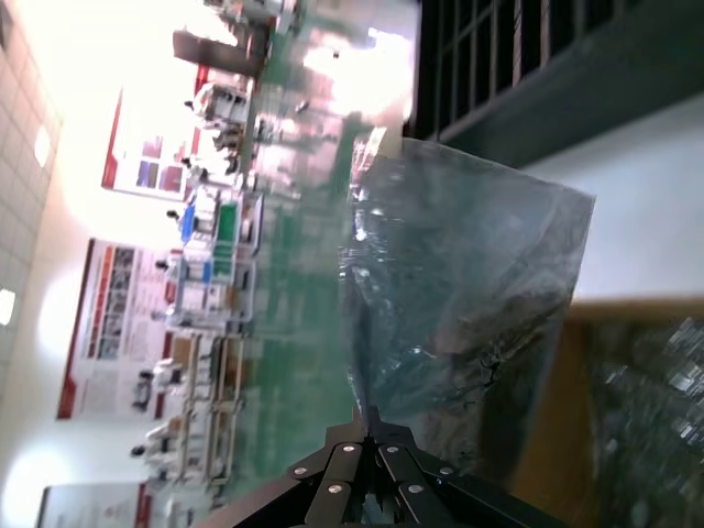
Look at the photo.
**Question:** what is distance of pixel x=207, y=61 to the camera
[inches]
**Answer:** 254.6 inches.

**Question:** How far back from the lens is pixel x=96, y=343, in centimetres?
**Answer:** 621.8 centimetres.

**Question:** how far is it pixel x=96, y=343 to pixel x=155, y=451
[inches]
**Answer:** 70.0 inches.

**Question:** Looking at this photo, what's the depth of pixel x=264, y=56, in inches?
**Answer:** 255.2 inches.

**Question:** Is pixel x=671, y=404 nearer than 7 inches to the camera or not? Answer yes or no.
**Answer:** No.

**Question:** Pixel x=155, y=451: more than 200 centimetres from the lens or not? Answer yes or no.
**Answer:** Yes.

